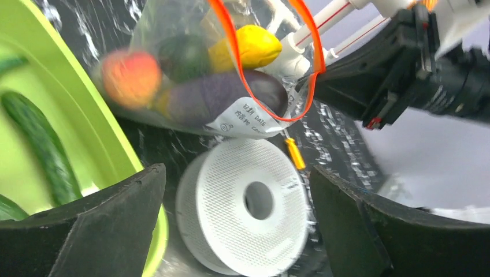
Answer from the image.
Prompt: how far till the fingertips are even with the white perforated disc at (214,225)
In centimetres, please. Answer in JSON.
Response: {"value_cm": 3.3}

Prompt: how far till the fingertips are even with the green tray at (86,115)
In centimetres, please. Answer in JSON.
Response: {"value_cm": 11.7}

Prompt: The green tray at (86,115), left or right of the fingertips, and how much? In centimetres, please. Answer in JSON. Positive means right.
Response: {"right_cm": -16.9}

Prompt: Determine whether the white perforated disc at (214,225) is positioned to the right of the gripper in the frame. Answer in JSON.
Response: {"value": false}

